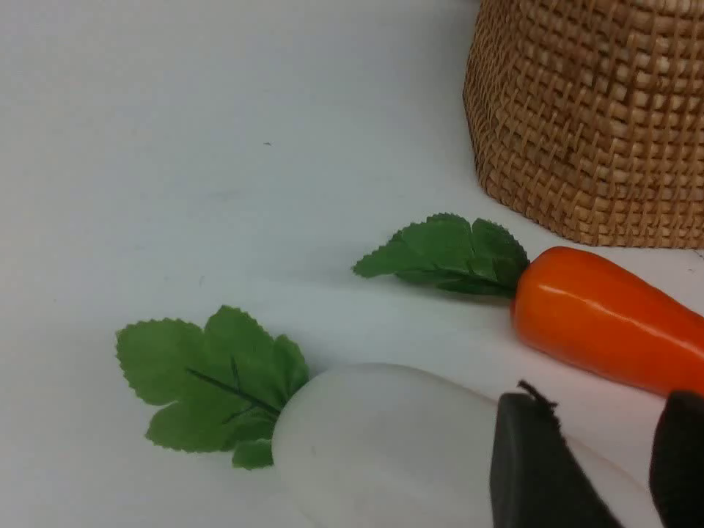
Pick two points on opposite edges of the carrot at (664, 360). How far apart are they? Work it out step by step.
Actual span: about 3.5 cm
Edges: (652, 393), (684, 306)
Span in the image = sqrt((684 - 652)^2 + (393 - 306)^2) = 93 px
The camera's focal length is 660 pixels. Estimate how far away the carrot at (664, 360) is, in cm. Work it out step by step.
Distance = focal length * actual span / span in the image = 660 * 3.5 / 93 = 24.8 cm
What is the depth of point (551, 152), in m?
0.303
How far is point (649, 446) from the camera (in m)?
0.244
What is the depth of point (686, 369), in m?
0.245
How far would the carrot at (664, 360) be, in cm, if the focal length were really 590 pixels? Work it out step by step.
Distance = focal length * actual span / span in the image = 590 * 3.5 / 93 = 22.2 cm
